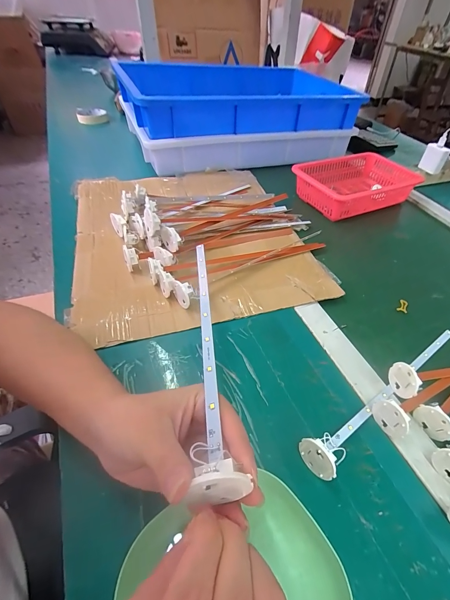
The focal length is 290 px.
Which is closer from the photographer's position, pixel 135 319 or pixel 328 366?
pixel 328 366

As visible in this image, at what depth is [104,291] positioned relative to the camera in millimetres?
444

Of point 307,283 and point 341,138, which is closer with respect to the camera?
point 307,283

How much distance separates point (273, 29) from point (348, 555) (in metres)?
1.494

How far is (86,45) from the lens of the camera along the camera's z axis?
7.137ft

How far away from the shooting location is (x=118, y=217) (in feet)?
1.697

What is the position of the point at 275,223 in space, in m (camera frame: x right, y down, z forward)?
(0.099, -0.144, 0.566)

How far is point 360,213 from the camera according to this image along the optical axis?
0.616m

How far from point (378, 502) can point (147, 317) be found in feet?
1.077

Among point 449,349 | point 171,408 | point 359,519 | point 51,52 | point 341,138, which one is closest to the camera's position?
point 171,408

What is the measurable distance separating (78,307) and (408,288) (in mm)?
496

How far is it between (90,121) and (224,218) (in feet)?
2.504

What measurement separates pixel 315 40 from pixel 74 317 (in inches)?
46.75

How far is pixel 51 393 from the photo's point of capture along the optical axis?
25.2cm

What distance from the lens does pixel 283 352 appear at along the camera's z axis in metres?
0.352

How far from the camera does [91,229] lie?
1.806 feet

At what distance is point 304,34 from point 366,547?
134.1 centimetres

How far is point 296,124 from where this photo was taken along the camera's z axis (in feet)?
2.353

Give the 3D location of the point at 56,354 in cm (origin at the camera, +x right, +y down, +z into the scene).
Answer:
(-15.9, 5.4, 29.2)

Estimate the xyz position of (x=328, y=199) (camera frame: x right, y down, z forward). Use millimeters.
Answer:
(207, -194, 574)

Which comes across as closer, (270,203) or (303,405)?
(303,405)

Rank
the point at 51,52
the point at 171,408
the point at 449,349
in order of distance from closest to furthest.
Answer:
1. the point at 171,408
2. the point at 449,349
3. the point at 51,52

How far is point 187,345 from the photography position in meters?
0.361
